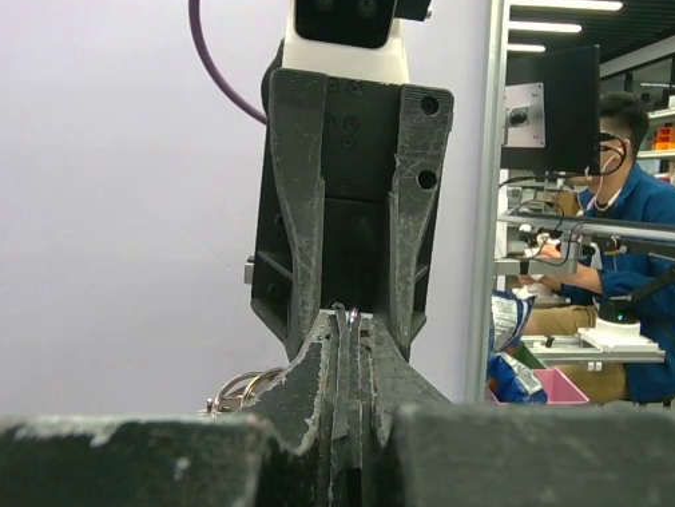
- How far is the spot at pixel (432, 40) from where the picture was taken? Measure in millimeters. A rough figure will do. Tell me briefly.
- Its depth is about 823 millimeters.
- Is the spot at pixel (170, 18) more than 300 millimeters from where the picture was taken?
- yes
- How far is the spot at pixel (517, 356) located from the spot at pixel (170, 18)? Measure in millimeters. A rough figure will do. Tell me briefly.
- I get 969 millimeters.
